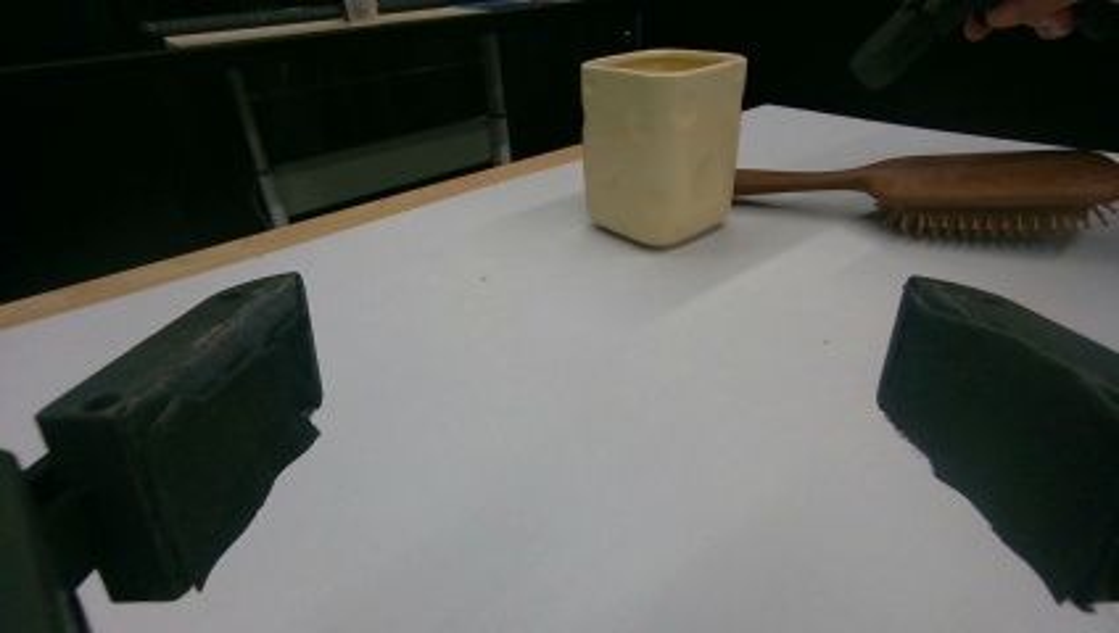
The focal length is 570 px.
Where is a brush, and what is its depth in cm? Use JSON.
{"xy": [1001, 193], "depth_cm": 34.1}
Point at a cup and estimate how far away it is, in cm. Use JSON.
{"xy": [663, 93], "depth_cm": 31.9}
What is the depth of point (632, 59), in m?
0.385
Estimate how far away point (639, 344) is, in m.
0.291
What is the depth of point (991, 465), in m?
0.078
